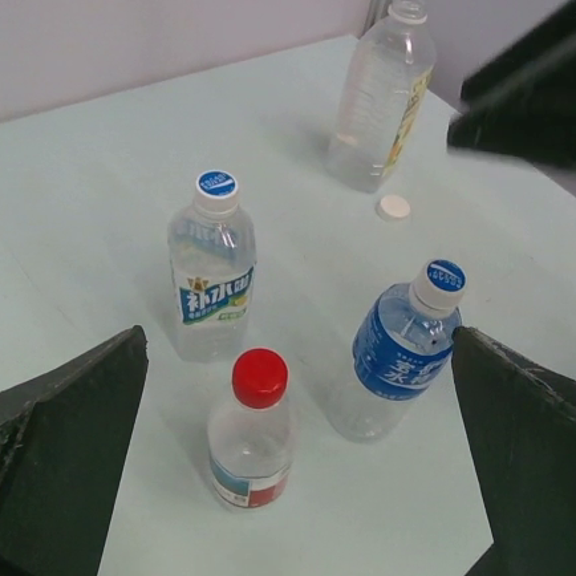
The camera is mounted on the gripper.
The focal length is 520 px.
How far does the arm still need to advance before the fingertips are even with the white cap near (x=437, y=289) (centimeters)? 11.0
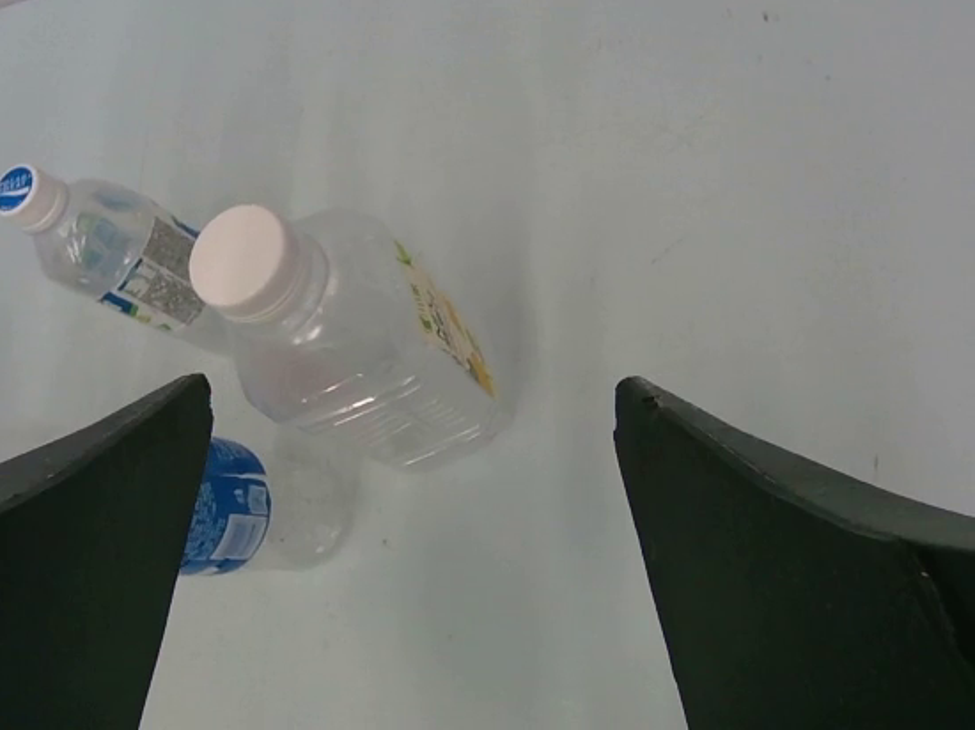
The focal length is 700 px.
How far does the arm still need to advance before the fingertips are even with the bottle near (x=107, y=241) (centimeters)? 17.7
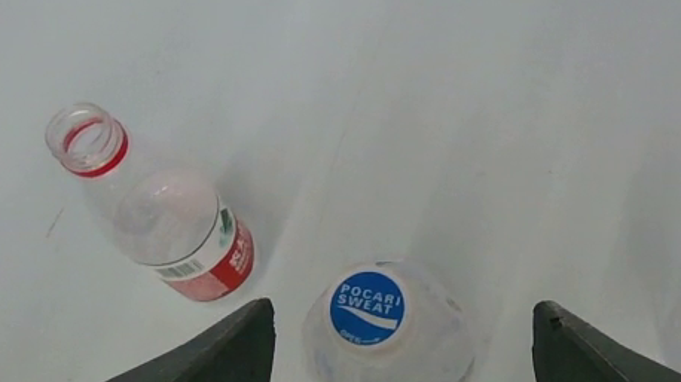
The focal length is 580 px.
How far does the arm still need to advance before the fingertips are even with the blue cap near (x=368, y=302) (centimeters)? 2.3
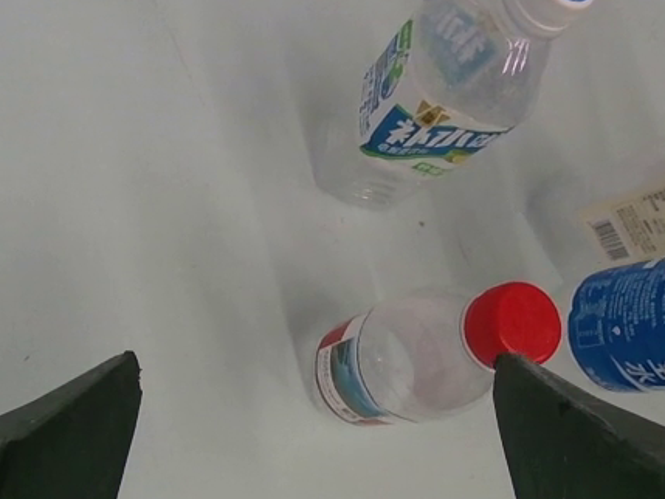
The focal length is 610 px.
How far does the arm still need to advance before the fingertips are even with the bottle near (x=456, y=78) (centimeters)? 15.8
